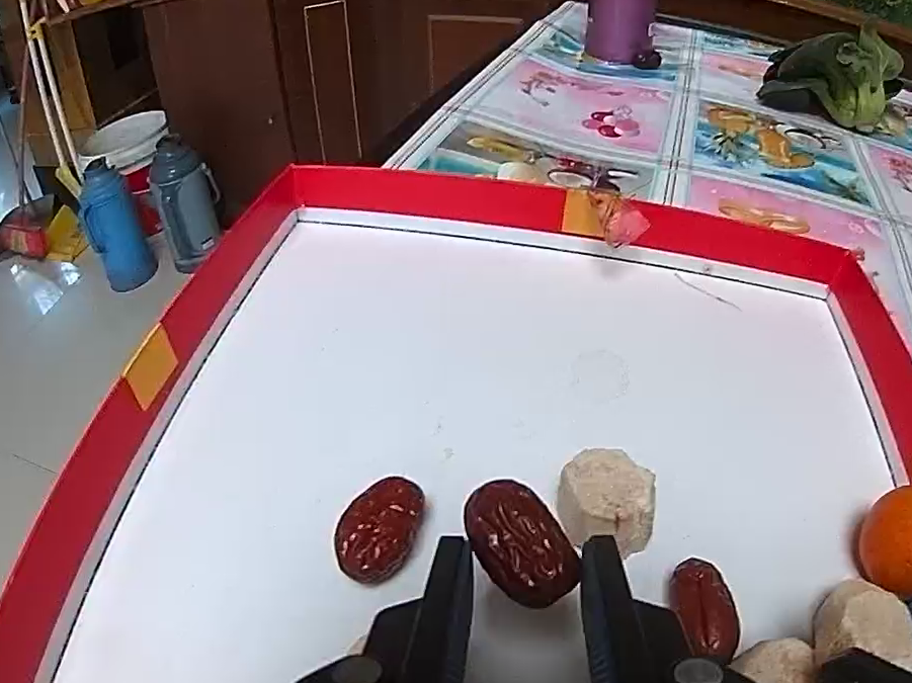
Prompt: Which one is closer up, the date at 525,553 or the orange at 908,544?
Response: the date

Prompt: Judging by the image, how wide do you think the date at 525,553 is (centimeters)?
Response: 1.7 centimeters

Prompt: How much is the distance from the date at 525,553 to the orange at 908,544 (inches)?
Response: 4.4 inches

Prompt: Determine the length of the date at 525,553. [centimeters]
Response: 2.7 centimeters

